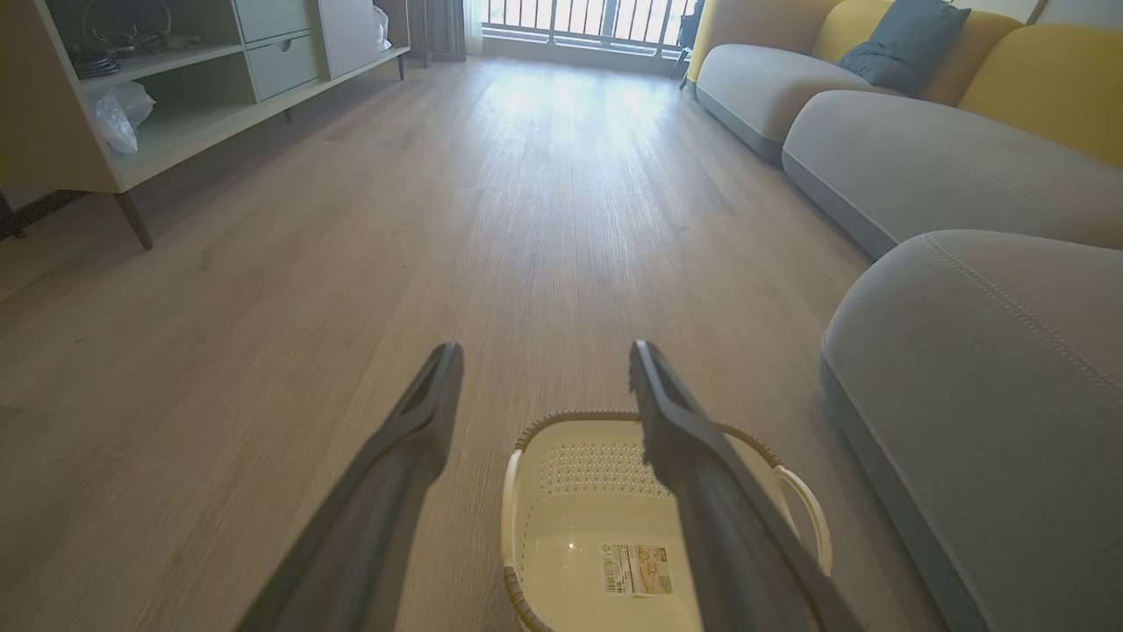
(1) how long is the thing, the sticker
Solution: 8.0 centimetres
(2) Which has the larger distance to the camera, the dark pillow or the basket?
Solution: the dark pillow
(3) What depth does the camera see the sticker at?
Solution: 50.3 centimetres
